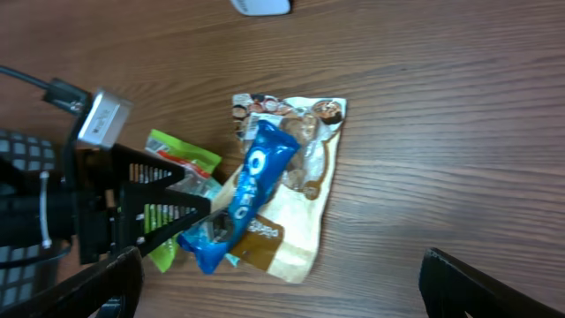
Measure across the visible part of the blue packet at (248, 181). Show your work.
Actual span ≈ 17.8 cm
Endpoints: (196, 256), (283, 132)
Span in pixels = sqrt((283 - 196)^2 + (256 - 132)^2) = 151 px
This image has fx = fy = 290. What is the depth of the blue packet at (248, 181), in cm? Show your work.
Distance from the camera = focal length * actual span / span in pixels = 290 * 17.8 / 151 = 34.2 cm
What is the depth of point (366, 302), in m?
0.333
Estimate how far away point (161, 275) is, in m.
0.453
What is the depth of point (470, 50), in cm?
32.4
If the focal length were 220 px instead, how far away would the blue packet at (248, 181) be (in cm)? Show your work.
Distance from the camera = focal length * actual span / span in pixels = 220 * 17.8 / 151 = 25.9 cm
